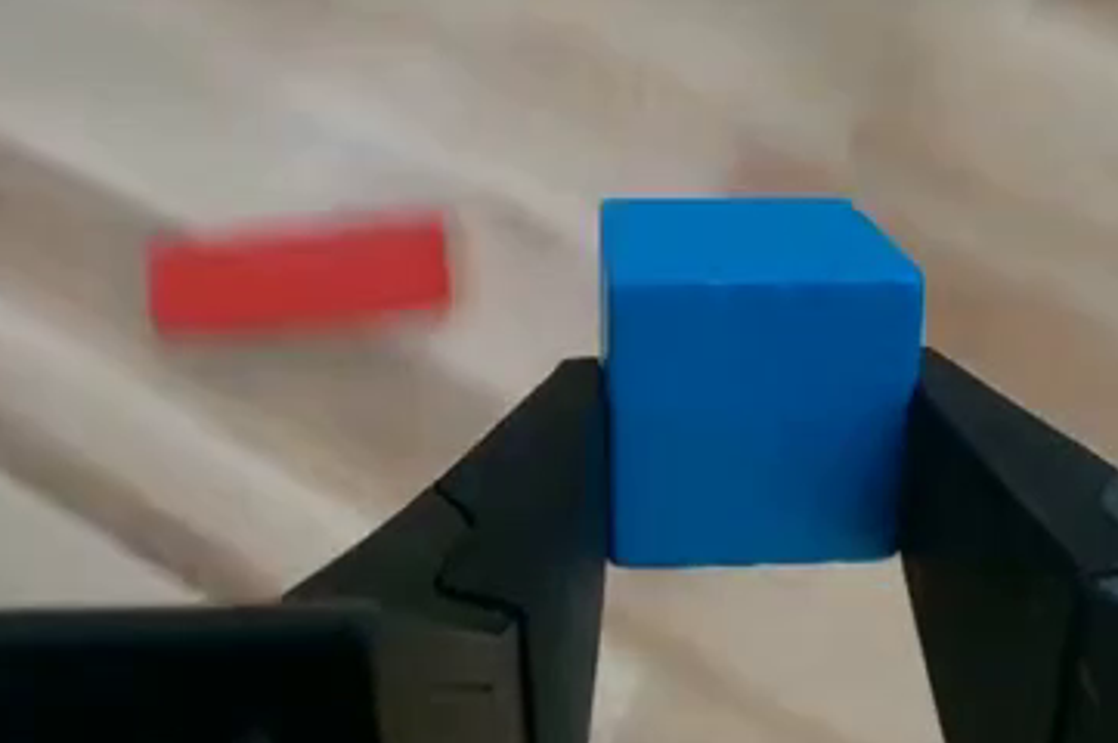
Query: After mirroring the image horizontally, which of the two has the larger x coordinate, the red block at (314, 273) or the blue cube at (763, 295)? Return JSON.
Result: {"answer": "the red block"}
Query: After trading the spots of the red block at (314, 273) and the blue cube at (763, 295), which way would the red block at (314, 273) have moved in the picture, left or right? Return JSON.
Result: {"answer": "right"}
